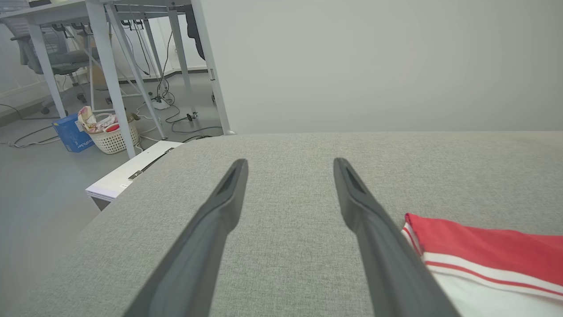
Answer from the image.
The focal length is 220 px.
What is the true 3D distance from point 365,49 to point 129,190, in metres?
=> 0.612 m
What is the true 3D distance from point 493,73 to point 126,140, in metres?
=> 1.391 m
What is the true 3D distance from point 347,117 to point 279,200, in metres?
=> 0.460 m
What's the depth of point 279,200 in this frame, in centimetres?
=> 28.8 cm
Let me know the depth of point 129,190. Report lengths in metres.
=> 0.371 m
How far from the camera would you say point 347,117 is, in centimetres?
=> 65.8 cm
